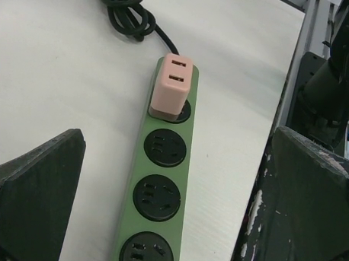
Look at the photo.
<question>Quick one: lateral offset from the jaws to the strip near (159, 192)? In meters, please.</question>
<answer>0.015 to the left</answer>
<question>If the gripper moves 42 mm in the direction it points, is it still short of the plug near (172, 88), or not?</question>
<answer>Yes.</answer>
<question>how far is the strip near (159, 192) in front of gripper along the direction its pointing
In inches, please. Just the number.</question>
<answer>0.8</answer>
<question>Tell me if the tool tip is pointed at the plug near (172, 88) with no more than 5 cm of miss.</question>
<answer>No.</answer>
